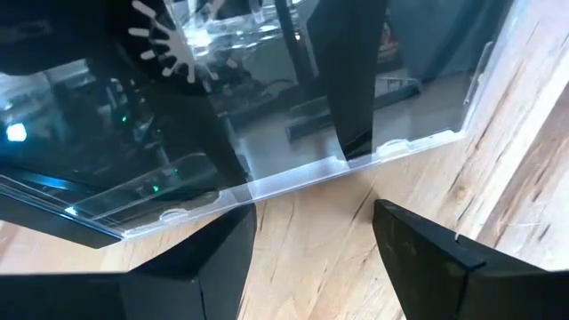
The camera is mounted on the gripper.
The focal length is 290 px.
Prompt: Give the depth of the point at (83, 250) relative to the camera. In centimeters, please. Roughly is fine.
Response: 12 cm

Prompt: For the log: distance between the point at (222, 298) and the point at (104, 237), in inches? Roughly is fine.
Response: 3 in

